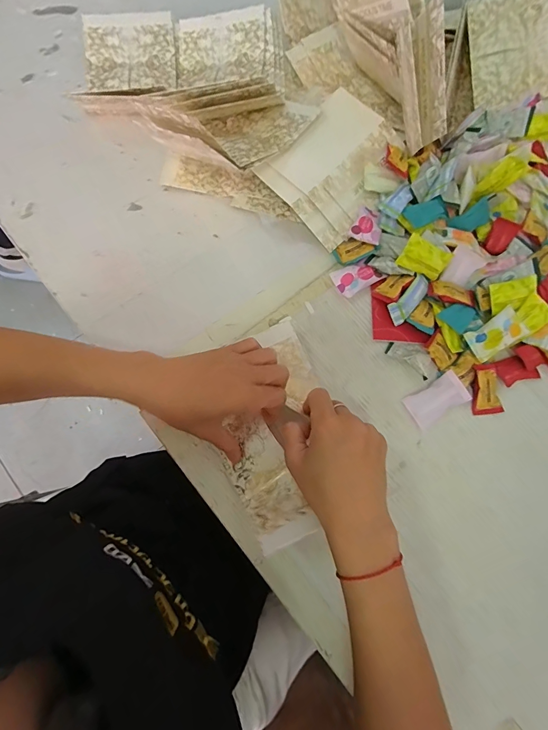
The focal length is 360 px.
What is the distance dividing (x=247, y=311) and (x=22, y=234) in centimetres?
29.5

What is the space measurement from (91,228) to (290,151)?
0.863 ft

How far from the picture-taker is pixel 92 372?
301mm

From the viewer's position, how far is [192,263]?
1.475ft

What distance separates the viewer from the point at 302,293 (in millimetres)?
438

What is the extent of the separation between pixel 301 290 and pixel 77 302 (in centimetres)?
26.2

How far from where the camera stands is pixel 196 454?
1.228ft

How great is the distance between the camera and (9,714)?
0.592 ft

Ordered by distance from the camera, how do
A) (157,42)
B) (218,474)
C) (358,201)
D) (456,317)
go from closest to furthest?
(218,474) < (456,317) < (358,201) < (157,42)

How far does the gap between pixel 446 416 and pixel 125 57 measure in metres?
0.667

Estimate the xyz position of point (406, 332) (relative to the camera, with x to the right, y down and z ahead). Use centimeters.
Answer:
(15.3, -3.8, 42.1)

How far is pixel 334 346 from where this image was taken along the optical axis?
1.387ft

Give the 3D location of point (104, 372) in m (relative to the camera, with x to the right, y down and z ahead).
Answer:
(-0.141, 0.006, 0.301)

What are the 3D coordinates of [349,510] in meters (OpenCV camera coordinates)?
(0.057, 0.110, 0.274)

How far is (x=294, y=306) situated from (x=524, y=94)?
430mm

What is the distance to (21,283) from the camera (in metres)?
1.304

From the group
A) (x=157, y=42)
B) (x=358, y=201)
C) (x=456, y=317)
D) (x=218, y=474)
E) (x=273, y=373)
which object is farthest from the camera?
(x=157, y=42)

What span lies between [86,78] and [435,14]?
469 millimetres

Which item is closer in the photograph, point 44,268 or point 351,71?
point 44,268

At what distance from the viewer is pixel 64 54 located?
1.797 ft

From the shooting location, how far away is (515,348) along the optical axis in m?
0.418

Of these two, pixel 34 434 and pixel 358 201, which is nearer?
pixel 358 201
